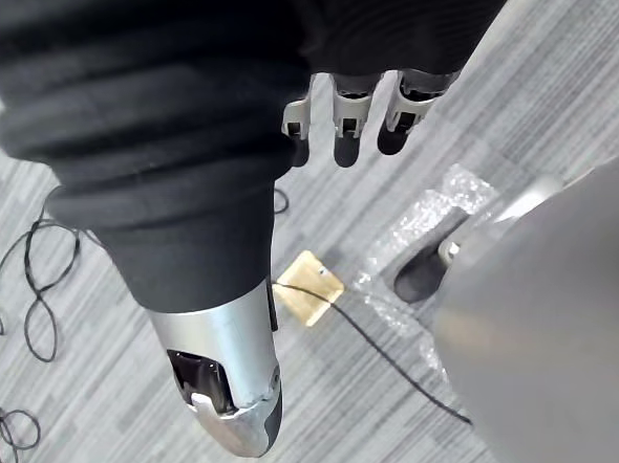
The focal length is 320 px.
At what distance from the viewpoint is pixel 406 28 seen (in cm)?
7.2

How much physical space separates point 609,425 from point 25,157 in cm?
17.9

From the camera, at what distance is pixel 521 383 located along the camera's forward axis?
0.144 meters

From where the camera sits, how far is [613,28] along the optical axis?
49.9 cm

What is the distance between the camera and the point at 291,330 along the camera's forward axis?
62.5cm

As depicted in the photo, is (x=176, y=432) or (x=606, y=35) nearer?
(x=606, y=35)

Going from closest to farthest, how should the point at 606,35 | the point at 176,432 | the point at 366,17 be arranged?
the point at 366,17 < the point at 606,35 < the point at 176,432

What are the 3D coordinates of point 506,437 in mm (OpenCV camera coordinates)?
(94, 98, 153)

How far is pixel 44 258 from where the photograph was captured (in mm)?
816

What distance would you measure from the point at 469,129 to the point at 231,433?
0.588 metres

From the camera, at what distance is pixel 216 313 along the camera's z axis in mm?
70

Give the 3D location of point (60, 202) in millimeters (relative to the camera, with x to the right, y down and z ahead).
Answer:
(-48, -6, 59)

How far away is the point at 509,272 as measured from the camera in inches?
6.57

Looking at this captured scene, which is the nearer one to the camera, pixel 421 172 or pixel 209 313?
pixel 209 313

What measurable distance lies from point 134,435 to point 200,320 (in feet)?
2.856

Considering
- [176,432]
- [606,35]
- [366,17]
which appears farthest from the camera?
[176,432]

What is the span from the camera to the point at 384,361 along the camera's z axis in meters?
0.578

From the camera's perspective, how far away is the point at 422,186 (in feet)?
1.840

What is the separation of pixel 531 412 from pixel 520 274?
60 mm

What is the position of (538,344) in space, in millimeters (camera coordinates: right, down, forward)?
(95, 47, 135)

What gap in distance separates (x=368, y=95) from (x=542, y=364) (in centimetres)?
13.8

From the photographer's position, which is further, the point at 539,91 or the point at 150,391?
the point at 150,391

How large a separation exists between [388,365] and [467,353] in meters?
0.432
